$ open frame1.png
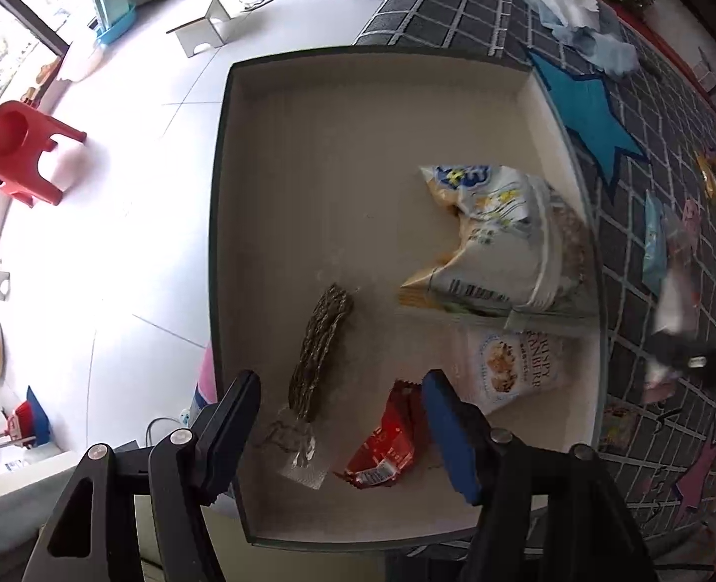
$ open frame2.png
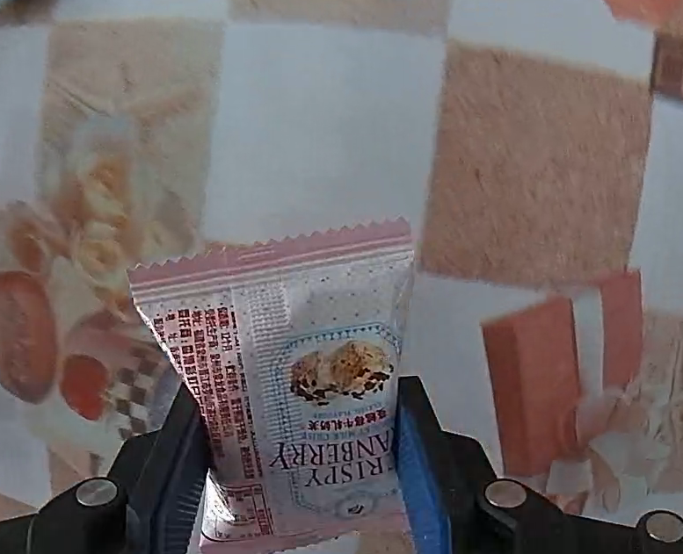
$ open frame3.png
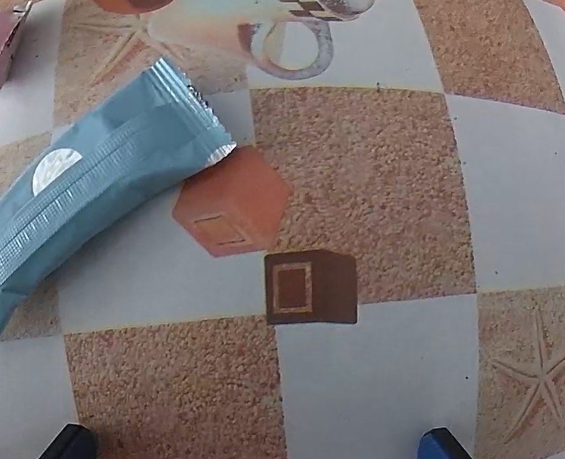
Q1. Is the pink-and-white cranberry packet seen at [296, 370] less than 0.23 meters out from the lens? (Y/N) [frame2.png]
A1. Y

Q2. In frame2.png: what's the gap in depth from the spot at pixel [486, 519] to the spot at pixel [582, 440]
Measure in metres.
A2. 0.118 meters

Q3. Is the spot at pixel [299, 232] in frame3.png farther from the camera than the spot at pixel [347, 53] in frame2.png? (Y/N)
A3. N

